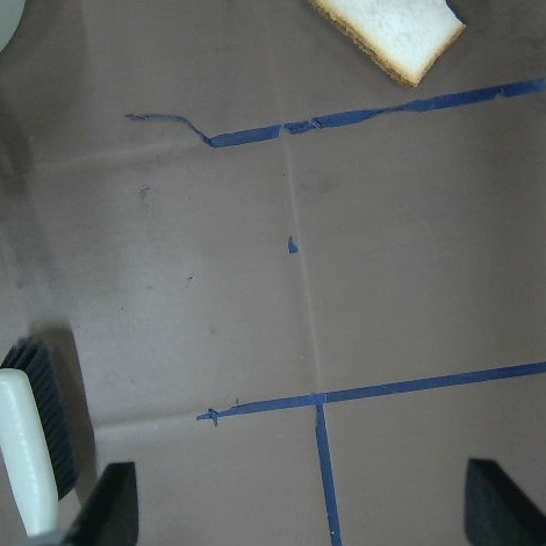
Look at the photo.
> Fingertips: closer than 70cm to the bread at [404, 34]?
Yes.
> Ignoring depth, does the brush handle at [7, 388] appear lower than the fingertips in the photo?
No.
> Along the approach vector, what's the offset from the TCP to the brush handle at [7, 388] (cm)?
26.7cm.
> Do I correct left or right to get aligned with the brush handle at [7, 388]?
Left.
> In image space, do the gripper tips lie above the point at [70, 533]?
Yes.
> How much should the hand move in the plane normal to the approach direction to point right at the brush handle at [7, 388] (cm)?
Left: 21.5cm, down: 6.0cm.
